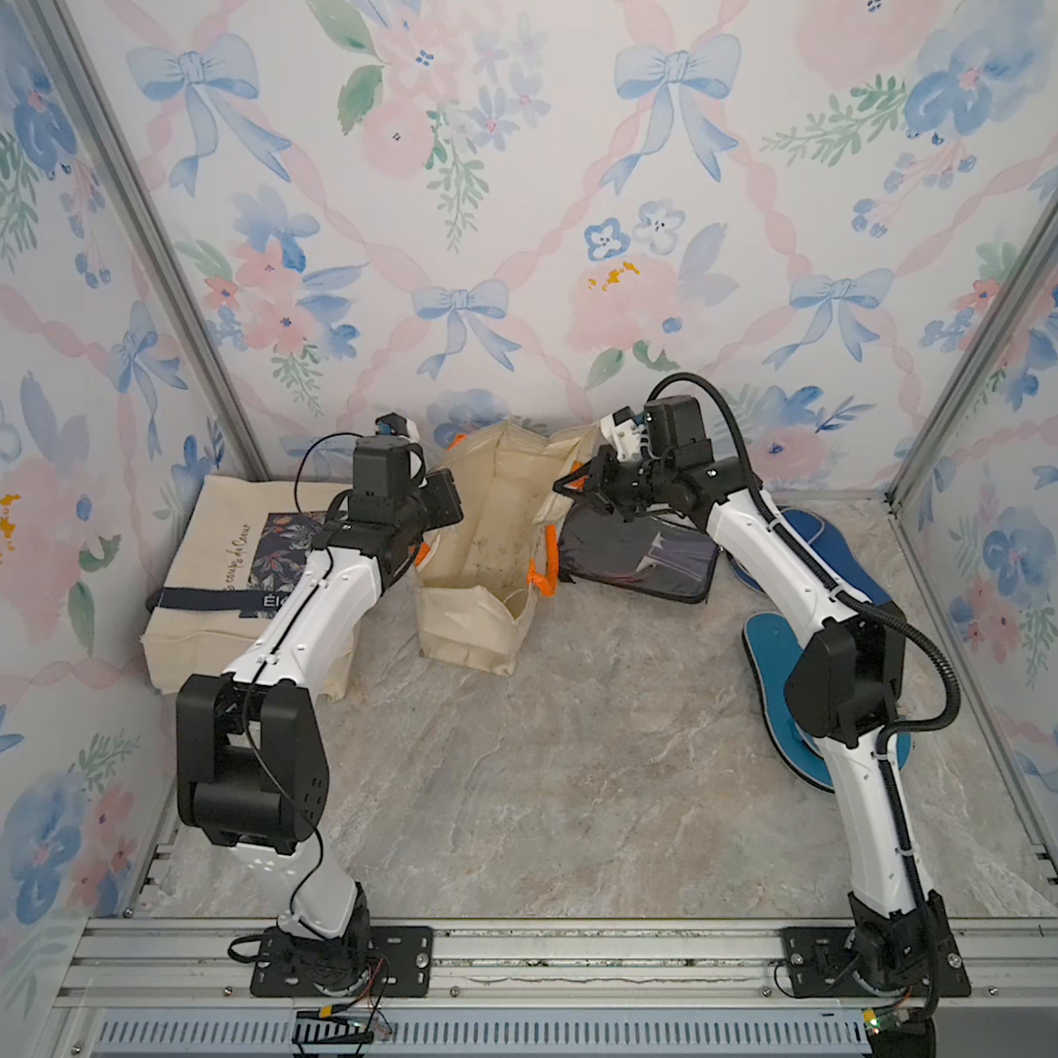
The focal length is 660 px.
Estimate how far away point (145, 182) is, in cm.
84.3
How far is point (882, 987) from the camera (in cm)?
68.2
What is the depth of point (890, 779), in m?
0.63
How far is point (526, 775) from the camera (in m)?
0.90
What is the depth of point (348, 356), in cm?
104.4
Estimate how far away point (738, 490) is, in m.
0.70
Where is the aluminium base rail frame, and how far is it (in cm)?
(571, 991), 74.8 cm
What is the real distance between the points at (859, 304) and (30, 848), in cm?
125.1
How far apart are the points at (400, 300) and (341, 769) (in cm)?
68.0
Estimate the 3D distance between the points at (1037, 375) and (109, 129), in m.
1.25
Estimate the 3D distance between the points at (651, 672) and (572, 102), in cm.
75.9
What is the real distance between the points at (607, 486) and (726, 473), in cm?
16.3
